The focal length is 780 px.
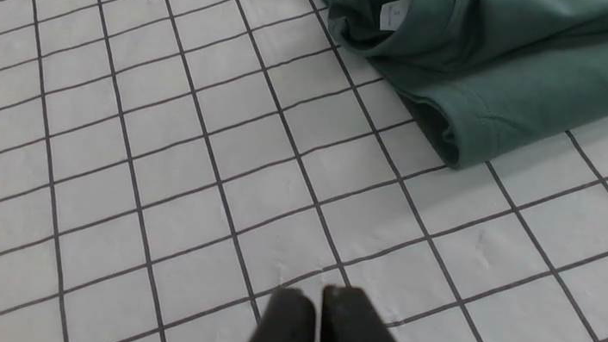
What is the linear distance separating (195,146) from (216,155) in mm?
17

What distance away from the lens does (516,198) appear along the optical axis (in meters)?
0.41

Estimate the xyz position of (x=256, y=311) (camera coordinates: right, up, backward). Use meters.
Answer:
(-0.024, -0.070, -0.389)

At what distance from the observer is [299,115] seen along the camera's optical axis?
1.527 ft

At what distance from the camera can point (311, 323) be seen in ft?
0.34

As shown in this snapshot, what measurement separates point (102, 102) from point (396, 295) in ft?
0.78

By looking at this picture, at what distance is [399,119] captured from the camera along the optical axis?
1.479 ft

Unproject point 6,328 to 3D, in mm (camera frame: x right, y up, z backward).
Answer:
(-155, -82, -408)

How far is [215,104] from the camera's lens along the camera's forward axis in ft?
1.59

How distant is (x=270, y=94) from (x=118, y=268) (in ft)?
0.47

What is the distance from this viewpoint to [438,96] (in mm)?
403

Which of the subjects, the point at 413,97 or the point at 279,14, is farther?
the point at 279,14

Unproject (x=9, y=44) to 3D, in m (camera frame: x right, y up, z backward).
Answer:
(-0.210, 0.091, -0.555)

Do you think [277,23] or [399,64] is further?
[277,23]

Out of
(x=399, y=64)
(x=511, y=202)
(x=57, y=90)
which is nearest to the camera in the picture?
(x=511, y=202)

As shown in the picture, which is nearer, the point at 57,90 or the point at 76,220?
the point at 76,220

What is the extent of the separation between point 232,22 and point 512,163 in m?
0.22

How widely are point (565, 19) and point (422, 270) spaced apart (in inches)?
6.06

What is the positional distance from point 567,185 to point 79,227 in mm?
267

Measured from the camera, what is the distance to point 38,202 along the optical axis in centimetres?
45.7

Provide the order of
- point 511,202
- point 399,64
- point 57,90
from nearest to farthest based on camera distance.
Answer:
point 511,202, point 399,64, point 57,90

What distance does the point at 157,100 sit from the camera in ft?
1.62

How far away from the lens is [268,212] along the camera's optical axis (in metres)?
0.42
